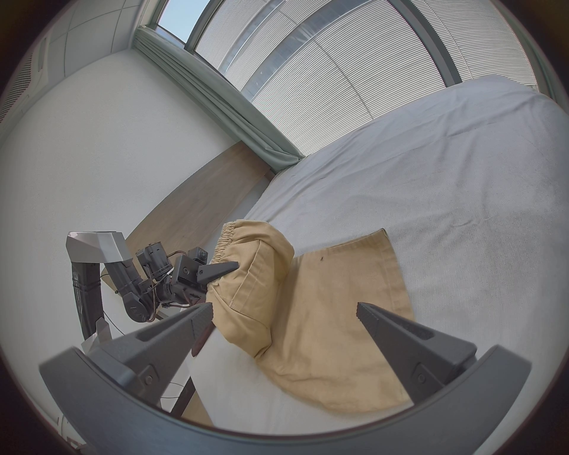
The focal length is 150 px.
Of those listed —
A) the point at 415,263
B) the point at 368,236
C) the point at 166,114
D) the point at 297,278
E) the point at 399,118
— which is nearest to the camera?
the point at 415,263

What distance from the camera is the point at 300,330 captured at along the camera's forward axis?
23.3 centimetres

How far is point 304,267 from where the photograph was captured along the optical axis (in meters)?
0.329

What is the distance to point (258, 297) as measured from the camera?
8.41 inches

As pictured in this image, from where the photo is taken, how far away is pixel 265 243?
25.4 centimetres

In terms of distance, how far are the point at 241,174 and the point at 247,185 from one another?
111 millimetres

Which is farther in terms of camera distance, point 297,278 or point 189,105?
point 189,105

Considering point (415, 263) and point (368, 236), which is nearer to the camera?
point (415, 263)

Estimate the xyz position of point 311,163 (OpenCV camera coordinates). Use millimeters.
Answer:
(173, -398, 901)

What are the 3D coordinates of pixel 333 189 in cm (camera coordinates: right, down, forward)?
(16.7, -12.9, 48.9)

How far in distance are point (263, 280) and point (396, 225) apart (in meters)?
0.247

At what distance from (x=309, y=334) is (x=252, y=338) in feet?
0.300

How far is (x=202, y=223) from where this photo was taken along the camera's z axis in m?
0.937

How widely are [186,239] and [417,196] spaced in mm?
1061

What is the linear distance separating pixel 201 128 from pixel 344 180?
1.308 metres

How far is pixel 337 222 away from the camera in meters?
0.363

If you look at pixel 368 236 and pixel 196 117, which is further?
pixel 196 117

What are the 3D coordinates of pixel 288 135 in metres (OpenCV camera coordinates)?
(0.038, -0.778, 1.180)

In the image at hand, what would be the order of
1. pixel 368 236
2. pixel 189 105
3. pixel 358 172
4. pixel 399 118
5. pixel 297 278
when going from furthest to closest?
pixel 189 105, pixel 399 118, pixel 358 172, pixel 297 278, pixel 368 236

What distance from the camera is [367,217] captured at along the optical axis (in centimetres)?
30.2

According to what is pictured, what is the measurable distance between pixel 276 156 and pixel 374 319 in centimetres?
133.6

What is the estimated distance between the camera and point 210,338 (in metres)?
0.367

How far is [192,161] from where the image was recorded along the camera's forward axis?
3.273ft
